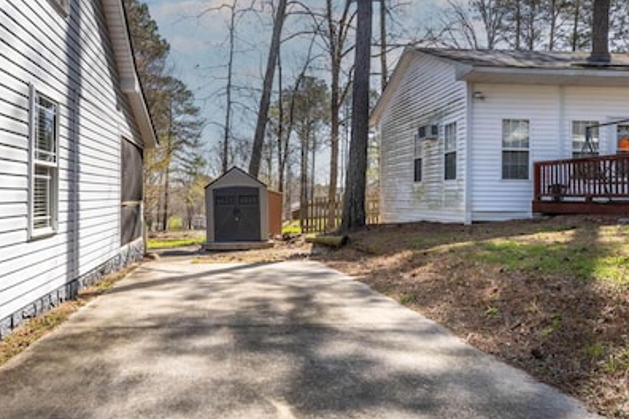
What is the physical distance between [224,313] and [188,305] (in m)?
0.63

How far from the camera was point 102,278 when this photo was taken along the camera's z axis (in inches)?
290

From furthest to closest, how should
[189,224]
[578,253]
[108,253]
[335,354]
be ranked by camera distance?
1. [189,224]
2. [108,253]
3. [578,253]
4. [335,354]

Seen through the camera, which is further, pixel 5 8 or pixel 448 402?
pixel 5 8

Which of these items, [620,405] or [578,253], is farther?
[578,253]

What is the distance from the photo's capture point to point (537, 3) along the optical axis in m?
23.9

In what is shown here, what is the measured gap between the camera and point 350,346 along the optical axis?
4099mm

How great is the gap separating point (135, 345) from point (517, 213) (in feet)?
34.9

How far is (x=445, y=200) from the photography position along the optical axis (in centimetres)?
1328

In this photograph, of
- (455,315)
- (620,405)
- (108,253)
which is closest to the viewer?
(620,405)

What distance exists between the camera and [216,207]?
42.7 feet

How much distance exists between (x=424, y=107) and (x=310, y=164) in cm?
2477

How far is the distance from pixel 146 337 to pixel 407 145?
42.8ft

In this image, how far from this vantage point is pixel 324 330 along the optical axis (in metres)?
4.59

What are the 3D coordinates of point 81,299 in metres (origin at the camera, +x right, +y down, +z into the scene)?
(-3.02, 1.17, 5.83)

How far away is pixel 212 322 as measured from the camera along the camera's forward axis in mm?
4775

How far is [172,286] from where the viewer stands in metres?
6.87

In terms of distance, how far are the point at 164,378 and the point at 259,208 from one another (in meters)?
10.1

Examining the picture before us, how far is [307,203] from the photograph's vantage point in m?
18.5

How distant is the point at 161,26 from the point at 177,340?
23.2 metres

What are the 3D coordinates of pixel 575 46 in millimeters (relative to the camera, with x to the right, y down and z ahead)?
(11778, -7464, 24006)

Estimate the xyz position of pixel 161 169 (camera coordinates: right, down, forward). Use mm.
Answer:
(-8183, -2144, 24557)

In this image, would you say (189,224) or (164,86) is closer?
(164,86)
